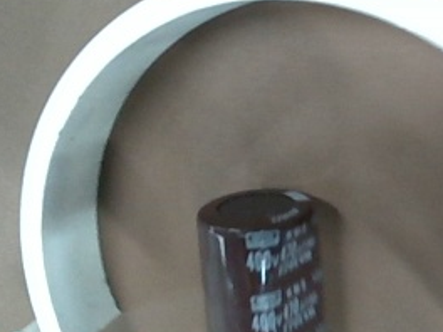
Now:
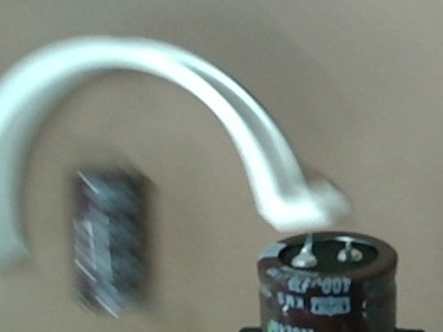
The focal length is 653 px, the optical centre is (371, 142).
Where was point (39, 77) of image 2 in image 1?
[129, 33]
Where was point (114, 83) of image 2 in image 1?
[261, 35]
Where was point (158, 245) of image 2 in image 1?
[348, 313]
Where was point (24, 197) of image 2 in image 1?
[113, 231]
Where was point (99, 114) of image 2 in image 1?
[235, 93]
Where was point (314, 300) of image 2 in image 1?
out of view
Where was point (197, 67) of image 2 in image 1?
out of view
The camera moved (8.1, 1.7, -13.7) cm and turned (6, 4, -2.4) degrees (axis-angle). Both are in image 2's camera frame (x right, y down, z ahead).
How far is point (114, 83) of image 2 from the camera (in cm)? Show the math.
Match in image 1: (261, 35)
Lens distortion: small
With the camera's turn undone = (261, 35) rotated by (-6, -4, 2.4) degrees = (218, 98)
Shift in x = 218 - 114 = 104 px
Pixels from centre = 218 - 371 = -153 px
Depth = (focal length * move right - pixels from centre * move ahead) / shift = (653 * 8.1 - (-153) * (-13.7)) / 104 = (5289.3 - 2096.1) / 104 = 3193.2 / 104 = 30.7 cm
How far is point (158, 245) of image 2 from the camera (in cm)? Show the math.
Match in image 1: (348, 313)
Lens distortion: small
With the camera's turn undone = (348, 313) rotated by (-6, -4, 2.4) degrees = (292, 387)
Shift in y = 387 - 245 = 142 px
Pixels from centre = 387 - 142 = 245 px
Depth = (focal length * move down - pixels from centre * move ahead) / shift = (653 * 1.7 - 245 * (-13.7)) / 142 = (1110.1 - (-3356.5)) / 142 = 4466.6 / 142 = 31.5 cm
